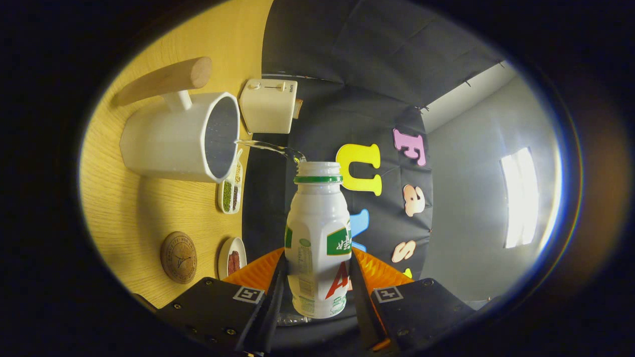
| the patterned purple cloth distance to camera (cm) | not in the image |
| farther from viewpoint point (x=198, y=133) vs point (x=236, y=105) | point (x=236, y=105) |
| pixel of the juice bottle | (x=318, y=238) |
